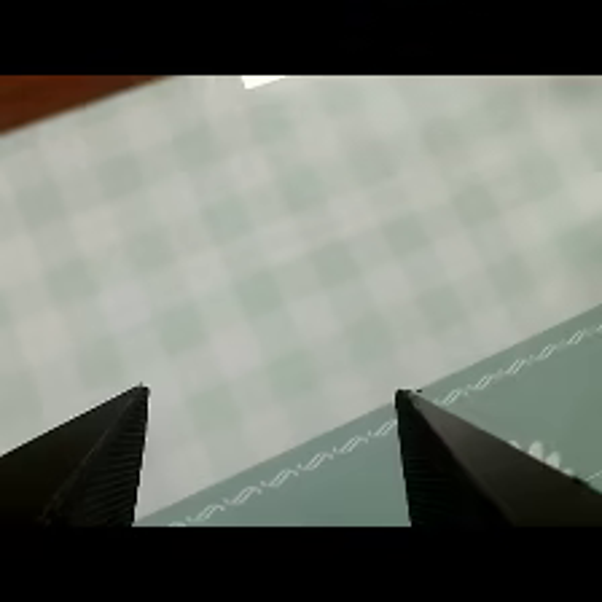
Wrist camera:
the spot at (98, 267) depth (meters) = 0.57
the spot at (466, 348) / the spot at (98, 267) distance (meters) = 0.34
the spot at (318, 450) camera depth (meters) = 0.56
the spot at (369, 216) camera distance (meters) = 0.61
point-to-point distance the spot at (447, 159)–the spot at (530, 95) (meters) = 0.11
